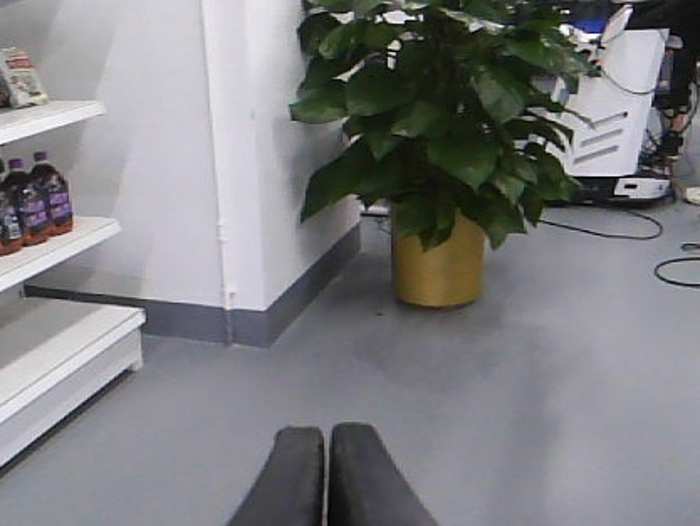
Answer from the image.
Question: camera to point 86,273 longer than camera to point 26,326? (yes/no)
Answer: yes

Question: camera to point 44,239 longer than camera to point 472,358? (yes/no)
Answer: no

Question: camera to point 26,98 longer than camera to point 321,7? (yes/no)
Answer: no

Question: Let me know whether point 227,63 is farther from the camera than 0.9 m. (yes/no)
Answer: yes

Question: I want to know how far point 321,7 is from point 86,273. (in meters) Round it.
Answer: 1.0 m

